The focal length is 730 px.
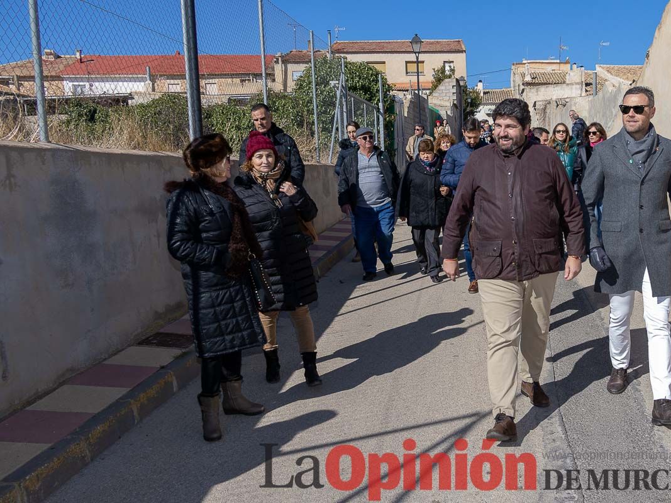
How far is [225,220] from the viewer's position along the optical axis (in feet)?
13.9

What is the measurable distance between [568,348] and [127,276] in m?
3.62

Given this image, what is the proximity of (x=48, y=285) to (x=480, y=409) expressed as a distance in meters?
2.95

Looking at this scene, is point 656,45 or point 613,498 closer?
point 613,498

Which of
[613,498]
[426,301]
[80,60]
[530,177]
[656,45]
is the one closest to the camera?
[613,498]

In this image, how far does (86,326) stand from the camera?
17.7ft

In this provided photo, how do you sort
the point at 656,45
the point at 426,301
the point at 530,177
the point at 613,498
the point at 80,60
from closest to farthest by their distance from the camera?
the point at 613,498 < the point at 530,177 < the point at 80,60 < the point at 426,301 < the point at 656,45

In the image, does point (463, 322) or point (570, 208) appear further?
point (463, 322)

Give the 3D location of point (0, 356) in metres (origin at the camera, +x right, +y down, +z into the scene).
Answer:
(-2.02, 0.64, 4.41)

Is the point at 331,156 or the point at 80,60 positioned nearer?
the point at 80,60

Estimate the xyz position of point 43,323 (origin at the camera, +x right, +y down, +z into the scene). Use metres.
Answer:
(-1.93, 0.48, 4.84)

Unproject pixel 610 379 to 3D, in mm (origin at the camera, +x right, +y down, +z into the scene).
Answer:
(1802, 839, 4843)

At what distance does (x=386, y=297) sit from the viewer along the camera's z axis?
27.1ft

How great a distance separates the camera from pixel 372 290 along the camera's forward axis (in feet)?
28.5

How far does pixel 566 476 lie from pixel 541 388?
1168 mm

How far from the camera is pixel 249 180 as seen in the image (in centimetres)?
499

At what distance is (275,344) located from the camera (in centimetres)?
546

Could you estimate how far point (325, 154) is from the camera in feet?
47.1

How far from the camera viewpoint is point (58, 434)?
13.7 ft

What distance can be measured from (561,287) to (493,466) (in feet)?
15.4

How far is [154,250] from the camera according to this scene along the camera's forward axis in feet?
21.7

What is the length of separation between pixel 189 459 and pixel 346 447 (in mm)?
880

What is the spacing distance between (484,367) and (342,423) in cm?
145
